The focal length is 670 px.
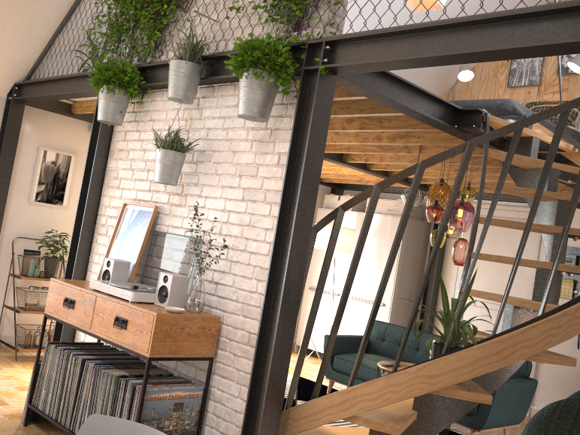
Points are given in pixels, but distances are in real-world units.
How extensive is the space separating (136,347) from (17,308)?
3306 mm

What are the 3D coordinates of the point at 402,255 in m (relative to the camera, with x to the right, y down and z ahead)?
(1.38, 0.47, 8.15)

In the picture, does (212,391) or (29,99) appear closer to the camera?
(212,391)

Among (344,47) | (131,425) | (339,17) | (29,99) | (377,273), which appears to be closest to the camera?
(131,425)

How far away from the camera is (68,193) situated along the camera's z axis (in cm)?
696

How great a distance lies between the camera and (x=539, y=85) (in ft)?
25.1

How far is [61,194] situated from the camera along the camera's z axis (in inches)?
272

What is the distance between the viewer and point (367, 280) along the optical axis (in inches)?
331

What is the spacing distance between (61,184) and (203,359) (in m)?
3.84

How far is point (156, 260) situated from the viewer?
4.35 m

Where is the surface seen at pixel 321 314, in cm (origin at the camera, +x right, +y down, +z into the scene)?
(43, 129, 887)

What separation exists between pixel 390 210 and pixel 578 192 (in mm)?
5200

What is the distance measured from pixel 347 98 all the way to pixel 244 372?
1.75m

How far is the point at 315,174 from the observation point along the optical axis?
136 inches

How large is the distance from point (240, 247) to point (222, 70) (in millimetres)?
1125

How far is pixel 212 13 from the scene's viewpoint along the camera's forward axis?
14.3 feet

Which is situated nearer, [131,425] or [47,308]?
[131,425]

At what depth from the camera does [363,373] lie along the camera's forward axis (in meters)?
6.39

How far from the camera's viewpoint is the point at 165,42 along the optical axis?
4.72 meters

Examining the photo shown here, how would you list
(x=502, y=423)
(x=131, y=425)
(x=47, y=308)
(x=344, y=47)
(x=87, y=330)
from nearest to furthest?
(x=131, y=425), (x=344, y=47), (x=87, y=330), (x=47, y=308), (x=502, y=423)

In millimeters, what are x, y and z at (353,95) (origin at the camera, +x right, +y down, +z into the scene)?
(389, -745, 4051)

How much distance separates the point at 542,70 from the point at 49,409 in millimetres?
6357

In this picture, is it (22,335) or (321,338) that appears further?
(321,338)
